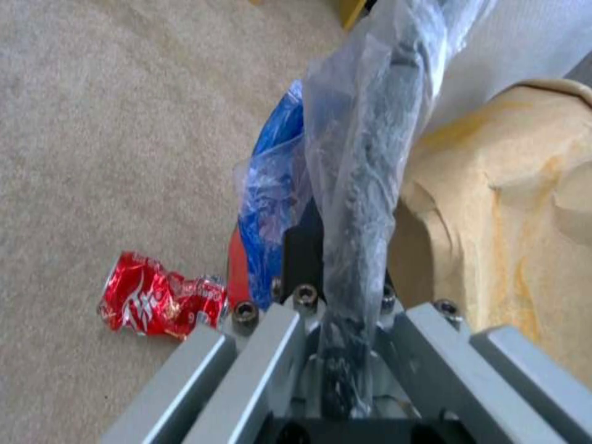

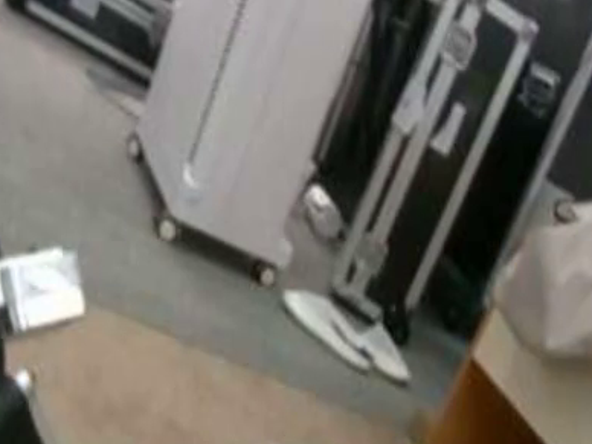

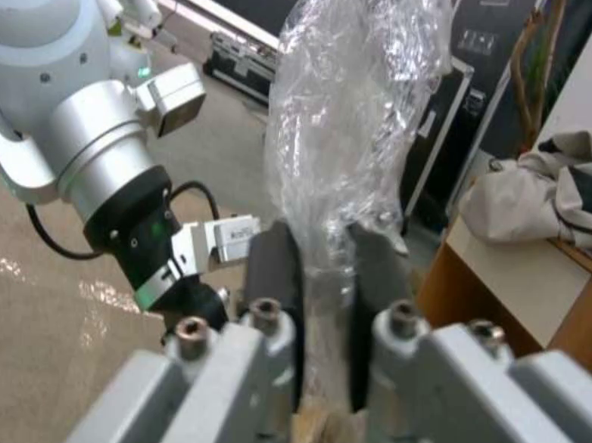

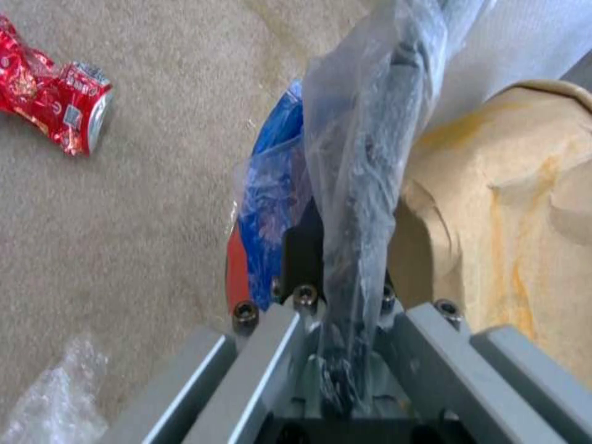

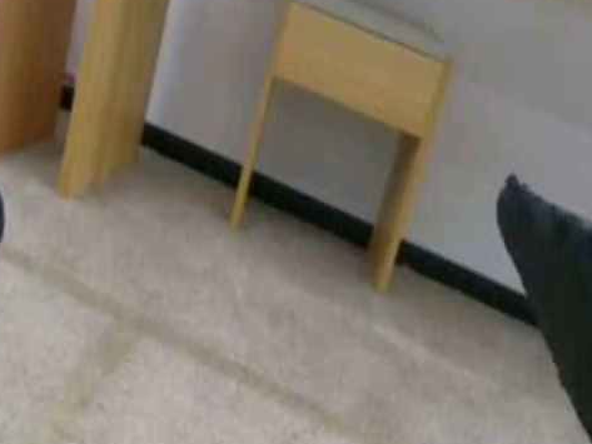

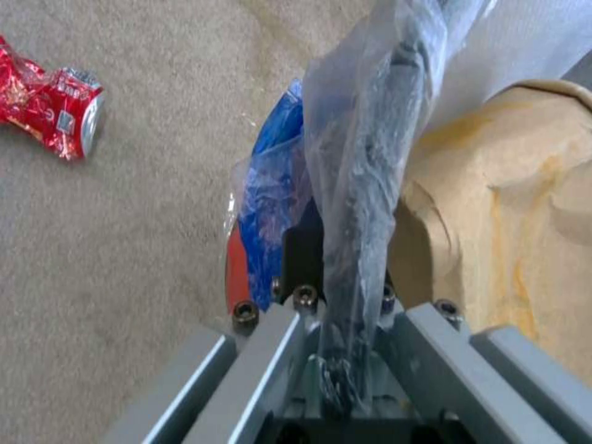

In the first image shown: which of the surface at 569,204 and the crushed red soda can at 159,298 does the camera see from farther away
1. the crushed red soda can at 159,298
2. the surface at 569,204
1. the crushed red soda can at 159,298
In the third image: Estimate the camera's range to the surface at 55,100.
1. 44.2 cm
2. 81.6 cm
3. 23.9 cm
3. 23.9 cm
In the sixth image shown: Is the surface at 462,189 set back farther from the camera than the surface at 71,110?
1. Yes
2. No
2. No
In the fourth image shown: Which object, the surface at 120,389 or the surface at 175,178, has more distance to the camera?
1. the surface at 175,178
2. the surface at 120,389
1. the surface at 175,178
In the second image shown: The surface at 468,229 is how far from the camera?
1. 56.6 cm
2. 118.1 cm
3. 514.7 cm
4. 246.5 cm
4. 246.5 cm
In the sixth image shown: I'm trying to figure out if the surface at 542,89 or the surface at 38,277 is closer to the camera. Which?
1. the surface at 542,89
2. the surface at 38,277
1. the surface at 542,89
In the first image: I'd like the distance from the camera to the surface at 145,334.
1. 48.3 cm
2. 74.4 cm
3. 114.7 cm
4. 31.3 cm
4. 31.3 cm
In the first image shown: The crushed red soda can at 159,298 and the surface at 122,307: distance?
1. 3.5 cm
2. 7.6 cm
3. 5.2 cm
1. 3.5 cm
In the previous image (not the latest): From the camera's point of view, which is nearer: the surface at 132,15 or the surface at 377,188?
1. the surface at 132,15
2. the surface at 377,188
1. the surface at 132,15
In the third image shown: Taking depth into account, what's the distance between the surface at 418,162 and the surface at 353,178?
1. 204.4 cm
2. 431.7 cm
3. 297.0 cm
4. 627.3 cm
1. 204.4 cm
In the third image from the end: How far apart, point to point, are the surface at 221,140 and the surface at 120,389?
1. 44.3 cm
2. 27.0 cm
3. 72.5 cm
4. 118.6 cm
2. 27.0 cm
